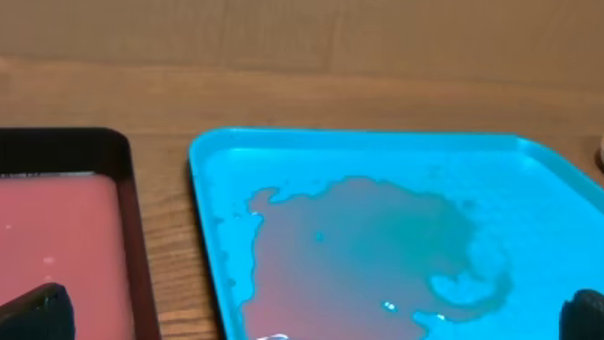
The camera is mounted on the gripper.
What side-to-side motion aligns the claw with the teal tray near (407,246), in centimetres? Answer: right: 7.0
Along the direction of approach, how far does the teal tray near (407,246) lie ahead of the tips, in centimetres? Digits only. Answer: 24.6
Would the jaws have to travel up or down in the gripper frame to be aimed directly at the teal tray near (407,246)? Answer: down
